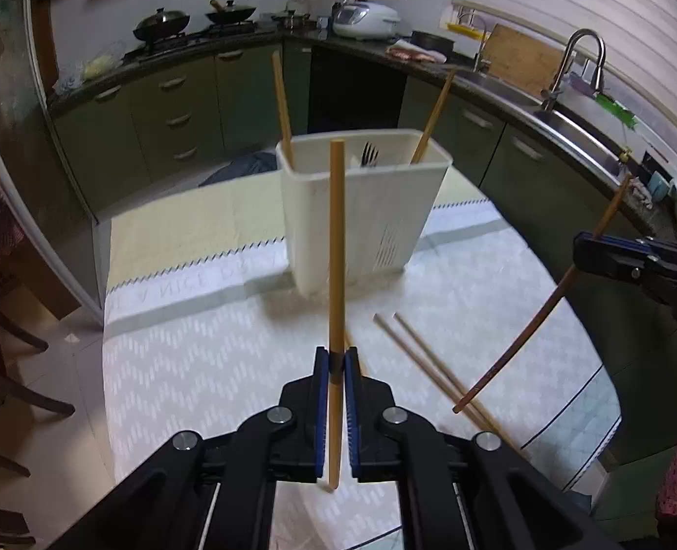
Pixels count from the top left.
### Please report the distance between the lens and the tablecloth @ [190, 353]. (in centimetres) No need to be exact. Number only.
27

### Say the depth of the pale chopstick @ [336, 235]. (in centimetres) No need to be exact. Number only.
11

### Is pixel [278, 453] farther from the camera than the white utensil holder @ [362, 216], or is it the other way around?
white utensil holder @ [362, 216]

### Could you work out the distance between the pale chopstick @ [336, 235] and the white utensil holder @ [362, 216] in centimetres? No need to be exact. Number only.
15

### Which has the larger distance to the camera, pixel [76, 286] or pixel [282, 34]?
pixel [282, 34]

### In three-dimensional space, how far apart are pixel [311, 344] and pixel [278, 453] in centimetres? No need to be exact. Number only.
23

